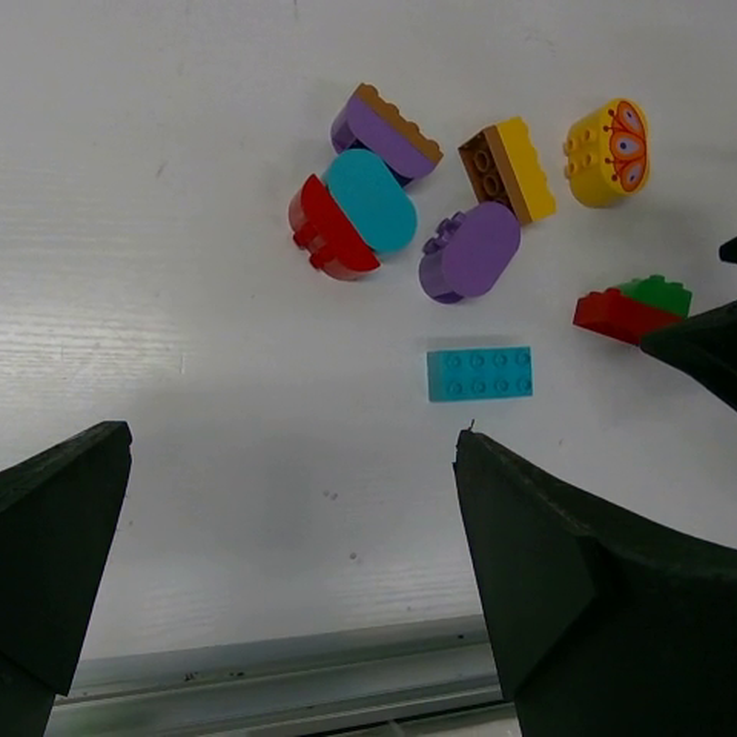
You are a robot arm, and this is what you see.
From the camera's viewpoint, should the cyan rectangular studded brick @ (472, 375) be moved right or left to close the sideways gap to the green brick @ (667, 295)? Right.
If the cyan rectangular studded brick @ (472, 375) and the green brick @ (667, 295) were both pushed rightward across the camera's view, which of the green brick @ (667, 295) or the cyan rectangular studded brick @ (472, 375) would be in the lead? The green brick.
